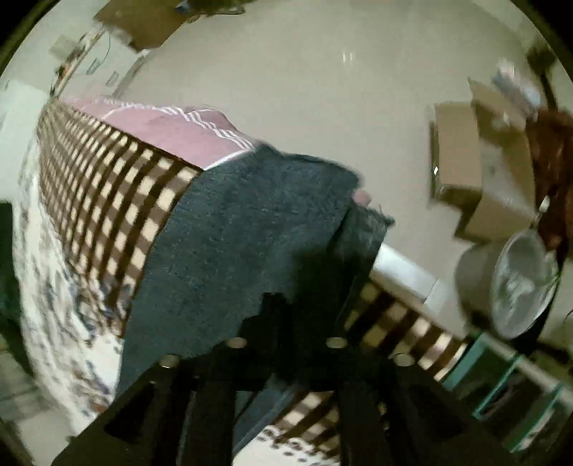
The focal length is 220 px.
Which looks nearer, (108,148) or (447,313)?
(108,148)

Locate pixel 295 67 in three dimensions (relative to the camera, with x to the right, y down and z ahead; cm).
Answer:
(3.8, -72.4, 69.9)

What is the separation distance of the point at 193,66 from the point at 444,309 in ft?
5.08

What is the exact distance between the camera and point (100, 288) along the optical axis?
18.7cm

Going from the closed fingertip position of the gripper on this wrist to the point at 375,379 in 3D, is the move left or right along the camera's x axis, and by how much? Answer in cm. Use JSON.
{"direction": "right", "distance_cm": 2.9}

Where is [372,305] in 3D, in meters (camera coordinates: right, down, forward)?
(0.068, 0.049, 0.162)

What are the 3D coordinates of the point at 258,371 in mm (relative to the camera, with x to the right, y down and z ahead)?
(-9, 43, 65)

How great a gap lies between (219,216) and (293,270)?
0.07 metres

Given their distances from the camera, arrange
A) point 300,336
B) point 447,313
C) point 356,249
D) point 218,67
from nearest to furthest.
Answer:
point 300,336, point 356,249, point 447,313, point 218,67

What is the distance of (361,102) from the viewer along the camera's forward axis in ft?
2.12

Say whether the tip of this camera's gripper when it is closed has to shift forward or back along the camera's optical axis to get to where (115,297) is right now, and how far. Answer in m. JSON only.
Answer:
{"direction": "forward", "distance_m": 0.052}

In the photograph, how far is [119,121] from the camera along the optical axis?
0.711ft

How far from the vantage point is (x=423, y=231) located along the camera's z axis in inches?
23.61

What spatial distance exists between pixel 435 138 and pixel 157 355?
0.90 m

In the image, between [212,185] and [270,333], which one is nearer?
[270,333]

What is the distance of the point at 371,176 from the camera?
0.64 m

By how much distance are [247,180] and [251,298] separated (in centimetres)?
8.3

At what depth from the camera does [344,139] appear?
65.6 centimetres

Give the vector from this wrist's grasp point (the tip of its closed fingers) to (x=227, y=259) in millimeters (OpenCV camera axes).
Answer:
(-41, -25, 18)

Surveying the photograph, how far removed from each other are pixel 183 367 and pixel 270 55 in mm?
1107

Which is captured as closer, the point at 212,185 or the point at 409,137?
the point at 212,185

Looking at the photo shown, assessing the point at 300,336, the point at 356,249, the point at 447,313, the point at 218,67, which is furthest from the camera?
the point at 218,67

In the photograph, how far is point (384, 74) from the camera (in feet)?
2.07

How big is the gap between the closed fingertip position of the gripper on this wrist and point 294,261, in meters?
0.03

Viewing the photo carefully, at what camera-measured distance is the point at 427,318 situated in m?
0.15

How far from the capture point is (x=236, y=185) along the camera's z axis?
0.15m

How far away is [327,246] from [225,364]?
96 millimetres
